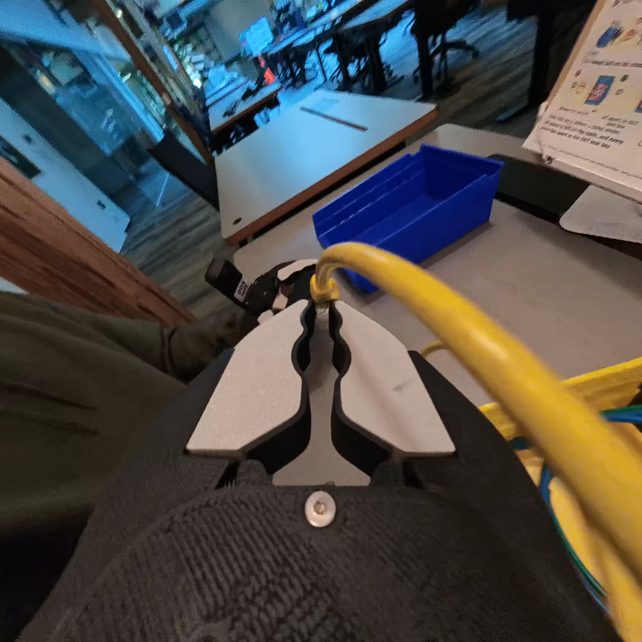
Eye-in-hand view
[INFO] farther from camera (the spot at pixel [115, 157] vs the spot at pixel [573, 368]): The spot at pixel [115, 157]
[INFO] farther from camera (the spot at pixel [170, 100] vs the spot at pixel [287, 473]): The spot at pixel [170, 100]
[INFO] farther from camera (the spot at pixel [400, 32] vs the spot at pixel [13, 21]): The spot at pixel [400, 32]
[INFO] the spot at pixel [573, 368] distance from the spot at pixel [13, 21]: 682cm
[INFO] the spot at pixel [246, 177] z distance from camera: 114cm
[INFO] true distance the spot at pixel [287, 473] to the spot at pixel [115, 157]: 618cm
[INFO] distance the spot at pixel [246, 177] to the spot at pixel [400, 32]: 585cm
